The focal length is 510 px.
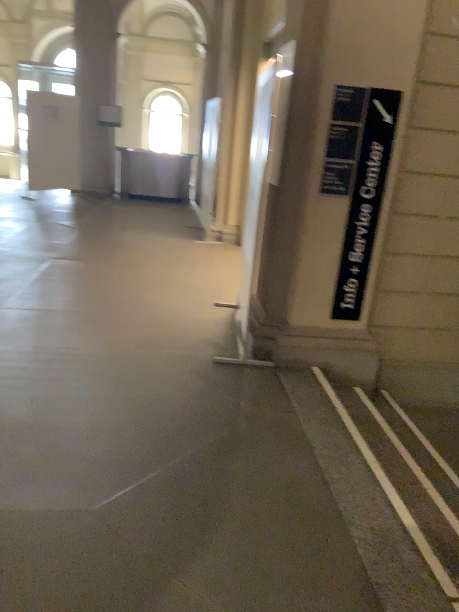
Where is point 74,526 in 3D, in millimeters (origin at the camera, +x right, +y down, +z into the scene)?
(-604, 857, 1979)

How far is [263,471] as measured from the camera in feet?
7.89

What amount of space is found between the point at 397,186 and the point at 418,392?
1.64 m

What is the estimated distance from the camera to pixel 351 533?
6.78ft

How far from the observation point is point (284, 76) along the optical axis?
331 centimetres

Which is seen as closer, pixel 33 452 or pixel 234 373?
pixel 33 452

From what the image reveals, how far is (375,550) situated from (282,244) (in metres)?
2.11

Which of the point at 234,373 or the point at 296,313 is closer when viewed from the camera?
the point at 234,373

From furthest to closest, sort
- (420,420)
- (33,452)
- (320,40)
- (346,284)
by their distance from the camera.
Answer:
(420,420)
(346,284)
(320,40)
(33,452)

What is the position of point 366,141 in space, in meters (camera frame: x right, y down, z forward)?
(0.85, -1.02, 3.21)

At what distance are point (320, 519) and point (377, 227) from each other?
2032mm

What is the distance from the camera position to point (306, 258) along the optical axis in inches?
136

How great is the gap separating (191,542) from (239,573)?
0.22 m

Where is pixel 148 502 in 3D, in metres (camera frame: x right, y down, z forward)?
(-0.34, 0.82, 2.13)

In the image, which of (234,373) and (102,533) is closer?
(102,533)

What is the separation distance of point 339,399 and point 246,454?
112 cm

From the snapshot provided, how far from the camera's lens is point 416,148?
3.43 meters

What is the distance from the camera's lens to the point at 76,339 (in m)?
3.66

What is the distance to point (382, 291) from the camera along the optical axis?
3729mm

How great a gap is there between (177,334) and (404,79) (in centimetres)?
231

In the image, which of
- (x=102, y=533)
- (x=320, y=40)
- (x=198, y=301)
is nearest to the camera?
(x=102, y=533)

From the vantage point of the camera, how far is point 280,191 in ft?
11.5

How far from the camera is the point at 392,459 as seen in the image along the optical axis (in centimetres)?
287
